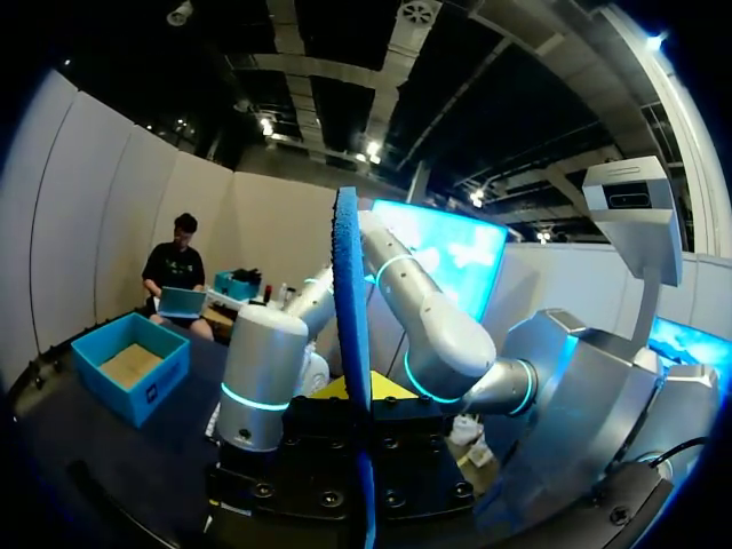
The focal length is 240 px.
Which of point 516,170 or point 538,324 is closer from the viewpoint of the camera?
point 538,324

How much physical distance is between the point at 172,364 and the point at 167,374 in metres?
0.039

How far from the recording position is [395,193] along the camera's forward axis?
594.2 cm

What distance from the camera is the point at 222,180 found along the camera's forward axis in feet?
7.681

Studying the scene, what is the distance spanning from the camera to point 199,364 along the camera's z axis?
765mm

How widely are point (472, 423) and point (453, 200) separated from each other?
5444 mm

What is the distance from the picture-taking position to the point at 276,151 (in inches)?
230.69

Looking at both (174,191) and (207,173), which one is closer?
(174,191)

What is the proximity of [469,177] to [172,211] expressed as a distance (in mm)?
5772

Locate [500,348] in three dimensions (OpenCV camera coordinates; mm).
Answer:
(1620, 807, 2473)

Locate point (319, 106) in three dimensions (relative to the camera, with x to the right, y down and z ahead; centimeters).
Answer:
(-89.7, -350.8, 392.3)

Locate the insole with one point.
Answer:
[352,310]

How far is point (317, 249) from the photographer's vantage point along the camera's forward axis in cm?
235.2

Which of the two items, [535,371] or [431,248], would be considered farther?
[431,248]

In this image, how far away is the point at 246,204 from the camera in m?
2.403

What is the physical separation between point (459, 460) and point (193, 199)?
373.7 centimetres

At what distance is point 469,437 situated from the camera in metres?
1.805

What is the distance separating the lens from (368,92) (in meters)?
3.308
